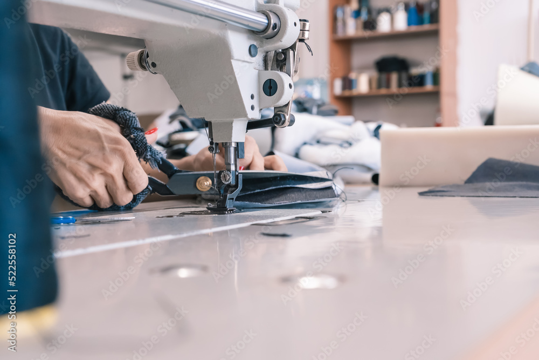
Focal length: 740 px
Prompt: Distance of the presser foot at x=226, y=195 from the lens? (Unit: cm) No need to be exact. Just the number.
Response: 65

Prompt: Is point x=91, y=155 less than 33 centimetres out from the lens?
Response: no

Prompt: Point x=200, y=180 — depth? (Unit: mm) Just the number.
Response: 680

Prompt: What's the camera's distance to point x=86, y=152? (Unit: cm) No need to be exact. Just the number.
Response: 62

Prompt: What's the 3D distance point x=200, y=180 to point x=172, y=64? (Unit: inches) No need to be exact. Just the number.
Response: 4

